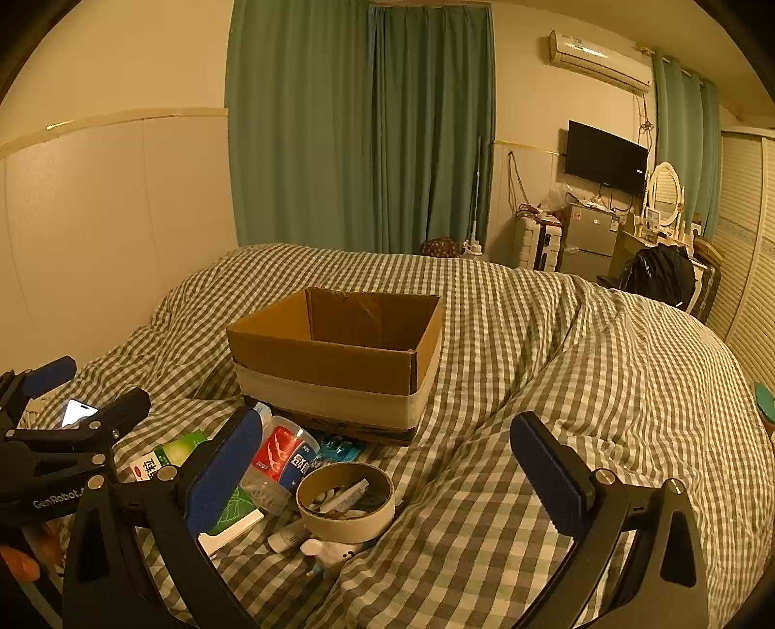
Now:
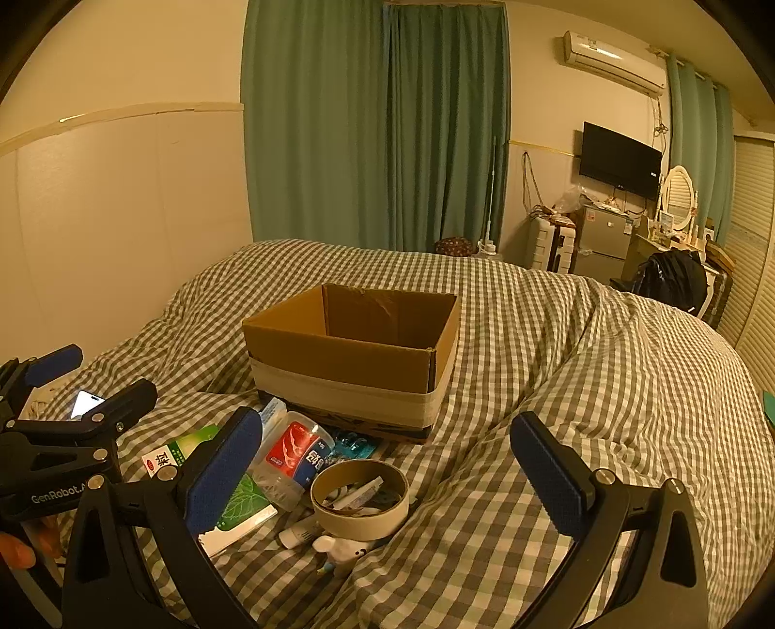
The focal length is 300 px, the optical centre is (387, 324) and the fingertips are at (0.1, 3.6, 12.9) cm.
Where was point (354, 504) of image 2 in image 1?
[341, 507]
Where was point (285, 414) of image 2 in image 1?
[270, 419]
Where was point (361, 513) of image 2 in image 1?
[347, 515]
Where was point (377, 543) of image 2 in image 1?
[364, 545]
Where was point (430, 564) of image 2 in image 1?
[416, 565]
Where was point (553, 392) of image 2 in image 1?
[538, 390]
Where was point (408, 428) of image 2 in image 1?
[392, 430]
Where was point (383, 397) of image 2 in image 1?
[367, 400]
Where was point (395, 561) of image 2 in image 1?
[381, 563]
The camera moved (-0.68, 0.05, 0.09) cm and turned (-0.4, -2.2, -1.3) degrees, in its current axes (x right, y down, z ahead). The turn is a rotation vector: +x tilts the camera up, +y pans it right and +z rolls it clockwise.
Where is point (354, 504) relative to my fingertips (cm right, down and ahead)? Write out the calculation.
In image 1: (341, 507)
Lens distortion: too large to triangulate
Depth ≈ 22.5 cm
Right of the camera ≈ -2.9 cm
Down from the camera ≈ 15.6 cm
From the fingertips = (right, down, depth) − fingertips = (-2.9, 15.6, 22.5) − (0.1, 3.6, 12.9) = (-3.0, 12.0, 9.6) cm
Between the fingers? no
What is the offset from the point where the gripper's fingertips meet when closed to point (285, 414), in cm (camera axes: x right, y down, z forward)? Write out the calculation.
In image 1: (270, 419)
Lens distortion: small
With the camera's turn undone = (270, 419) rotated by (0.4, 2.2, 1.3) degrees = (281, 413)
Disparity in x = 281 − 285 = -4 px, too small to triangulate
Depth ≈ 28.2 cm
Right of the camera ≈ -10.4 cm
Down from the camera ≈ 9.2 cm
From the fingertips = (right, down, depth) − fingertips = (-10.4, 9.2, 28.2) − (0.1, 3.6, 12.9) = (-10.5, 5.6, 15.3) cm
Between the fingers? no
